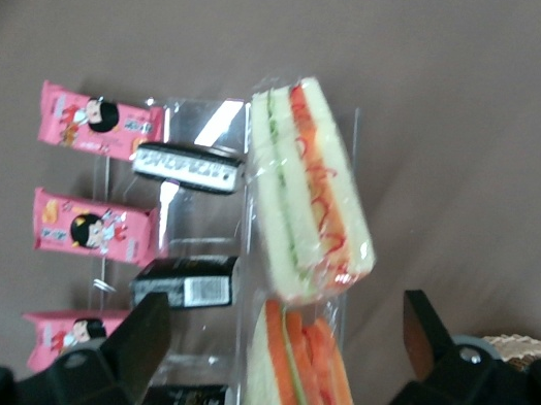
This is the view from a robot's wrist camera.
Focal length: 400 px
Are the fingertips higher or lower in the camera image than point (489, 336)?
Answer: The fingertips are higher in the camera image.
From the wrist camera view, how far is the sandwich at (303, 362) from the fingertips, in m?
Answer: Around 0.117 m, I'd say.
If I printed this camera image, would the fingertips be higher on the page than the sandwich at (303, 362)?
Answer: Yes.
